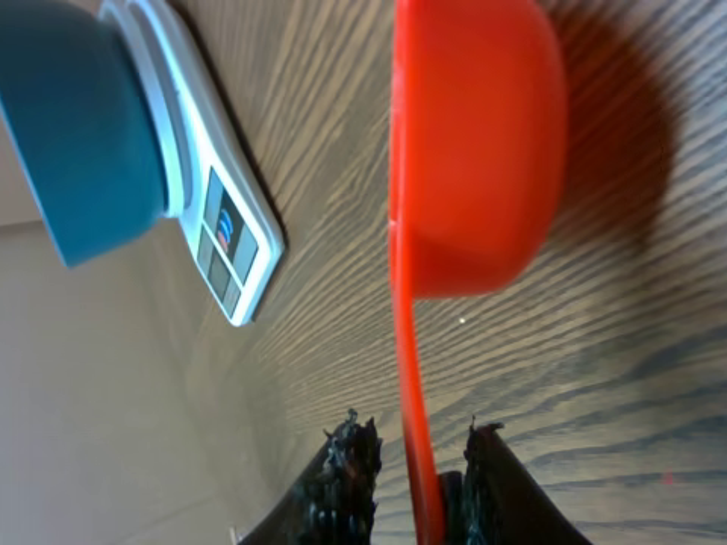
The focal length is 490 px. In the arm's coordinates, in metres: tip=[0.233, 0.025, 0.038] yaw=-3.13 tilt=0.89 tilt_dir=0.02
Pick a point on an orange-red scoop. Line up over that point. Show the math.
Orange-red scoop: pixel (479, 114)
Going straight down, the gripper lands at: (590, 351)
Offset right in the picture ≈ -0.007 m
Offset up in the picture ≈ 0.060 m
Picture right, in the arm's axes = (cos(yaw), sin(yaw)) = (cos(-3.13), sin(-3.13)) = (-1.000, -0.012)
Picture up, in the arm's axes = (-sin(yaw), cos(yaw)) = (0.012, -1.000)
Move = offset right × picture right + offset up × picture up = -0.007 × (-1.000, -0.012) + 0.060 × (0.012, -1.000) = (0.008, -0.060) m
Goal = tip + move = (0.233, 0.025) + (0.008, -0.060) = (0.241, -0.035) m
Length of the move = √(0.008² + (-0.060)²) = 0.061 m
Lined up before the move (within 0.02 m)? 0.061 ≥ 0.02, so no
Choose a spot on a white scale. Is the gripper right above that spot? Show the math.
White scale: pixel (220, 209)
Going straight down, the gripper lands at: (590, 351)
Offset right in the picture ≈ -0.238 m
Offset up in the picture ≈ -0.018 m (measured in the arm's xy plane; from this camera angle, the point appears above the landing spot)
Picture right, in the arm's axes = (cos(yaw), sin(yaw)) = (cos(-3.13), sin(-3.13)) = (-1.000, -0.012)
Picture up, in the arm's axes = (-sin(yaw), cos(yaw)) = (0.012, -1.000)
Move = offset right × picture right + offset up × picture up = -0.238 × (-1.000, -0.012) + (-0.018) × (0.012, -1.000) = (0.238, 0.021) m
Goal = tip + move = (0.233, 0.025) + (0.238, 0.021) = (0.471, 0.046) m
Length of the move = √(0.238² + 0.021²) = 0.239 m
Lined up (within 0.02 m)? 0.239 ≥ 0.02, so no
